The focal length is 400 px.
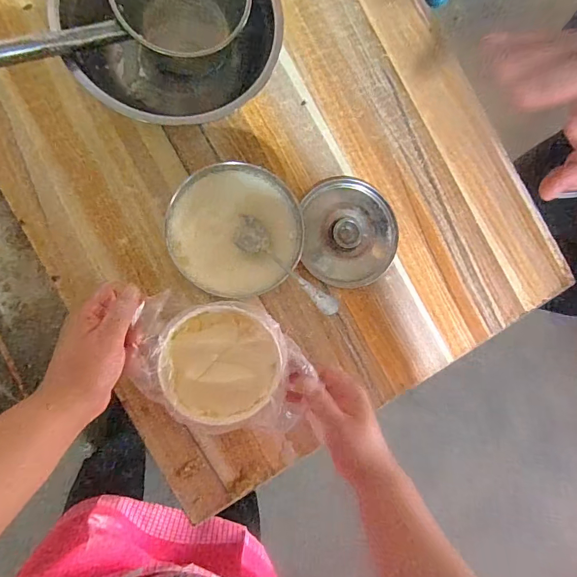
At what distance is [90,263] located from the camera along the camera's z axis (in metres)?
0.455

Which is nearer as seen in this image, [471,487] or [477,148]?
[477,148]

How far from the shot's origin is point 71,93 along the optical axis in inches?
18.28

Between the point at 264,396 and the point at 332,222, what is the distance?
22.6 cm

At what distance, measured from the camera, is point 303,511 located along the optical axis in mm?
1223

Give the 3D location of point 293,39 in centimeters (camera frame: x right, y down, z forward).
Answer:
(0.6, -31.8, 50.9)

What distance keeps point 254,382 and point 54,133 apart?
36.2cm

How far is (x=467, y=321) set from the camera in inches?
20.73

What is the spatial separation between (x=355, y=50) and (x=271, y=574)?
30.51 inches

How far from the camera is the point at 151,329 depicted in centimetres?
38.7

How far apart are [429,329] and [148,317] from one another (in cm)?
34.4

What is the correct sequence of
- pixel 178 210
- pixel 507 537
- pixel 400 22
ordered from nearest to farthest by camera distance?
pixel 178 210, pixel 400 22, pixel 507 537

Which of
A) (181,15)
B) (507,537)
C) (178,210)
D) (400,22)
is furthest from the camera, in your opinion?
(507,537)

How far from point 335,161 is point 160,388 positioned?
34.1 centimetres

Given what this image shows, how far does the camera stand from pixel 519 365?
4.174 ft

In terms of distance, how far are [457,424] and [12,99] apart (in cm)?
130.2

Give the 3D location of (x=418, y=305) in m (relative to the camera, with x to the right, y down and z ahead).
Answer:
(0.167, 0.023, 0.515)

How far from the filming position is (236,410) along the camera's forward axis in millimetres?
408

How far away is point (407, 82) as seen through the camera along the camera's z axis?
53.1 cm

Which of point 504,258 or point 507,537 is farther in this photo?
point 507,537

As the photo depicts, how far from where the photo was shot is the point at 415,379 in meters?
0.509

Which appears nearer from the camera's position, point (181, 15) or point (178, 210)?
point (178, 210)

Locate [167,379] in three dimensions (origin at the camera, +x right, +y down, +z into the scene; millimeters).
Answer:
(-116, 87, 383)
